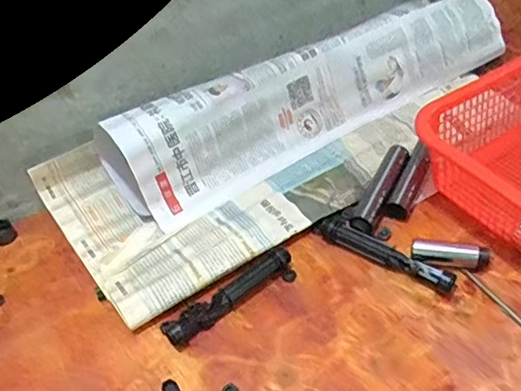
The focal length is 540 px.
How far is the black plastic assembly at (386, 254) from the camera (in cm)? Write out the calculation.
Edges: (320, 223), (453, 288)
Actual size: about 15.2 cm
Size in pixels = sqrt((453 - 320)^2 + (288 - 223)^2) = 148 px
Distance = focal length * actual size / size in pixels = 540 * 15.2 / 148 = 55.5 cm
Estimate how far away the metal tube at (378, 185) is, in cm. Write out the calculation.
Edges: (399, 145), (358, 230)
Actual size: about 10.6 cm
Size in pixels = sqrt((399 - 358)^2 + (230 - 145)^2) = 94 px
Distance = focal length * actual size / size in pixels = 540 * 10.6 / 94 = 60.9 cm
